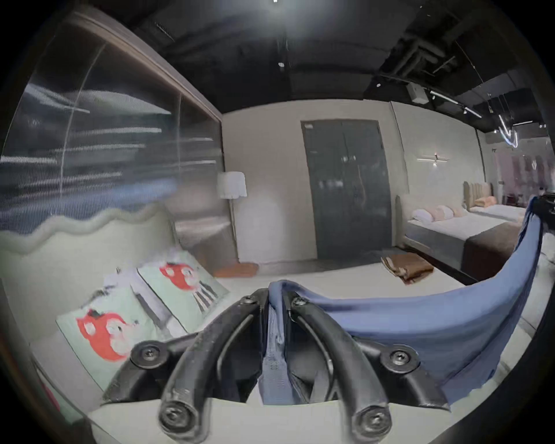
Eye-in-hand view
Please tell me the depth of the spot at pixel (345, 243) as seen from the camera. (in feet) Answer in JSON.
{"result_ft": 8.7}
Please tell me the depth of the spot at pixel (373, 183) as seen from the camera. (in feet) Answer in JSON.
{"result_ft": 8.0}
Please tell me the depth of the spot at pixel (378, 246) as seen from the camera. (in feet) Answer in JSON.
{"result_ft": 8.5}
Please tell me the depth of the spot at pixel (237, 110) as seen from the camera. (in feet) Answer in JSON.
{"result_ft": 8.1}
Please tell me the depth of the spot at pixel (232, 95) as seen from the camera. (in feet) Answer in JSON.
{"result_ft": 8.0}
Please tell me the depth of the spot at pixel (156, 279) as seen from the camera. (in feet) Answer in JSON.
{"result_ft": 2.1}
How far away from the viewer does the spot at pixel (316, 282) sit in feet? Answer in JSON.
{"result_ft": 3.3}
